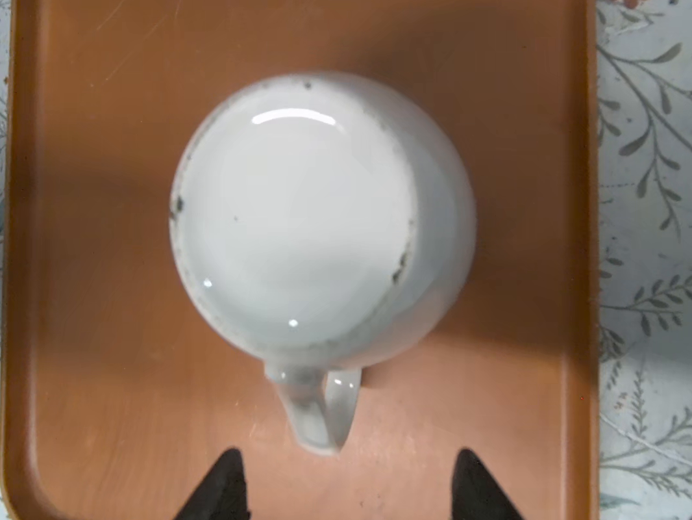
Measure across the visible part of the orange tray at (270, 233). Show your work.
True span ≈ 27.1 cm
Edges: (6, 233), (594, 233)
Span in the image = 594 − 6 = 588 px
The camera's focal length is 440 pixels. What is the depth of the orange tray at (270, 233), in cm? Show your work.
Depth = focal length × true span ÷ span in the image = 440 × 27.1 ÷ 588 = 20.3 cm
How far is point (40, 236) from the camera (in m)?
0.227
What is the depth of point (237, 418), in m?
0.199
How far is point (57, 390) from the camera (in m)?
0.222
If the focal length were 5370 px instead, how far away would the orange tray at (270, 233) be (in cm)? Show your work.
Depth = focal length × true span ÷ span in the image = 5370 × 27.1 ÷ 588 = 247.5 cm
